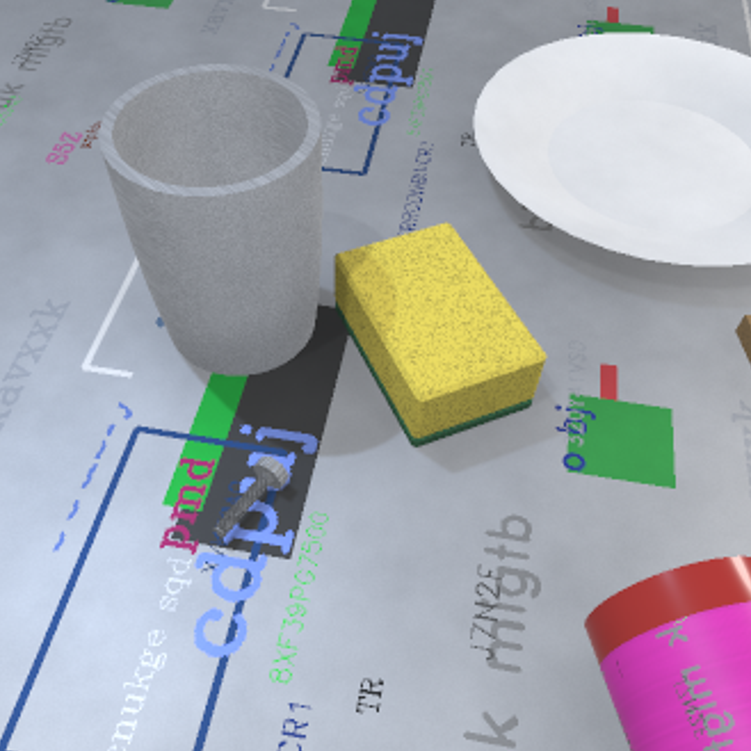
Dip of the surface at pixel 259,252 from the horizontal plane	89 deg
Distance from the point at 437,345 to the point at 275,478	86 millimeters
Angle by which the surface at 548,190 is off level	22 deg
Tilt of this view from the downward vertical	39 deg
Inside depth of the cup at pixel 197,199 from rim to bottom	102 millimeters
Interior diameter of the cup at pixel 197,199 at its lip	73 millimeters
